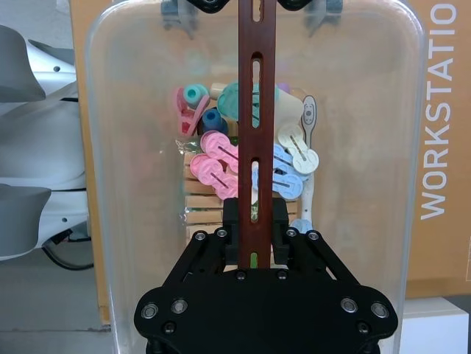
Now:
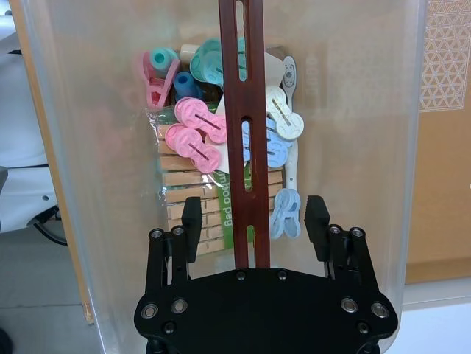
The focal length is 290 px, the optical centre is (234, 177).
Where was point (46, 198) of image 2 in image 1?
[65, 220]
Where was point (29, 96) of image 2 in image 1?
[68, 133]
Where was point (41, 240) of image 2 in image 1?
[47, 264]
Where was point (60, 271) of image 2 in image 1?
[61, 295]
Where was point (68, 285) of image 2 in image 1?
[66, 309]
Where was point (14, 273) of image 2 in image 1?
[16, 296]
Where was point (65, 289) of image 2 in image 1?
[63, 314]
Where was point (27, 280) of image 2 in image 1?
[27, 303]
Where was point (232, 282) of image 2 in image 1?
on the gripper
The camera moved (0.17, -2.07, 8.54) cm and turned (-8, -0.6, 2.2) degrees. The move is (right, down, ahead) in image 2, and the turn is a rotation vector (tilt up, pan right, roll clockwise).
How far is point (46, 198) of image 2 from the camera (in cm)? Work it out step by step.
In image 1: (65, 220)
Lens distortion: small
Corrected for the turn = (65, 220) rotated by (8, 0.6, -2.2) degrees = (72, 185)
Shift in x = 72 - 46 = 26 px
Pixels from centre = 72 - 234 = -162 px
Depth = (focal length × move right - pixels from centre × move ahead) / shift = (290 × 0.17 - (-162) × 8.54) / 26 = (49.3 - (-1383.48)) / 26 = 1432.78 / 26 = 55.1 cm
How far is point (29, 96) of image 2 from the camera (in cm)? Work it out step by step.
In image 1: (68, 133)
Lens distortion: small
Corrected for the turn = (68, 133) rotated by (8, 0.6, -2.2) degrees = (65, 97)
Shift in x = 65 - 29 = 36 px
Pixels from centre = 65 - 234 = -169 px
Depth = (focal length × move right - pixels from centre × move ahead) / shift = (290 × 0.17 - (-169) × 8.54) / 36 = (49.3 - (-1443.26)) / 36 = 1492.56 / 36 = 41.5 cm
